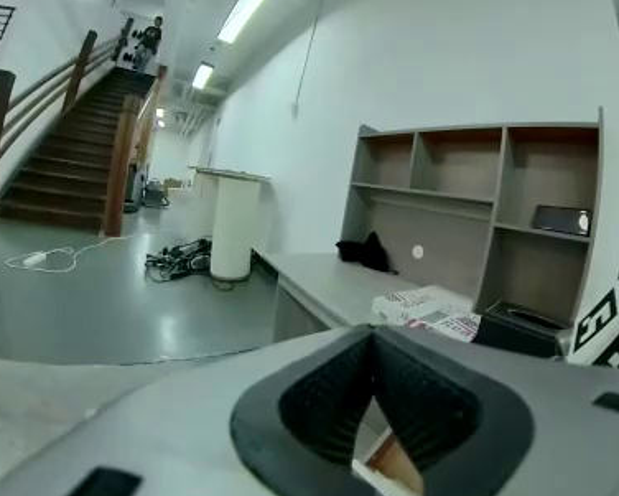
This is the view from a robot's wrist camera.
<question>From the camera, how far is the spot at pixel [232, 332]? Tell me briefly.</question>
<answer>From the viewpoint of this photo, the spot at pixel [232, 332] is 126.6 centimetres away.</answer>
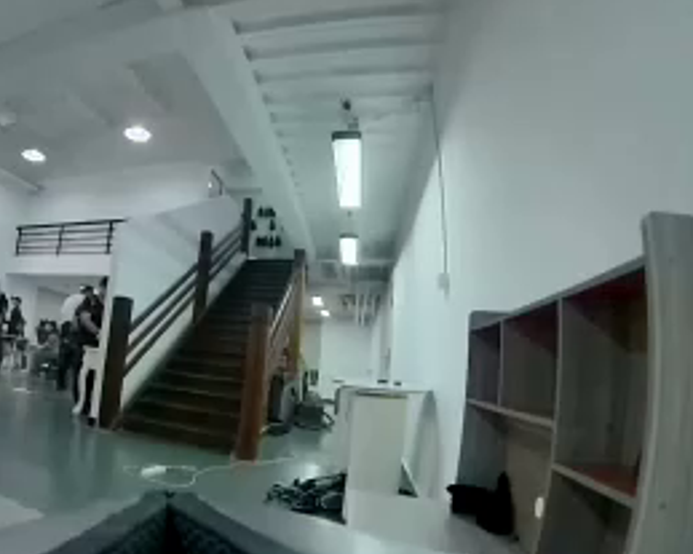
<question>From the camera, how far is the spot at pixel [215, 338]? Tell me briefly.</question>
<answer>From the viewpoint of this photo, the spot at pixel [215, 338] is 490.3 centimetres away.</answer>
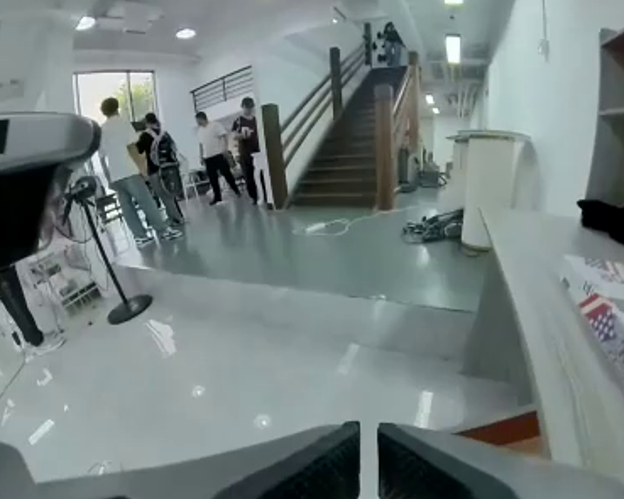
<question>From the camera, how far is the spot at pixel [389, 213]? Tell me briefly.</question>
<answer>From the viewpoint of this photo, the spot at pixel [389, 213] is 263.9 centimetres away.</answer>
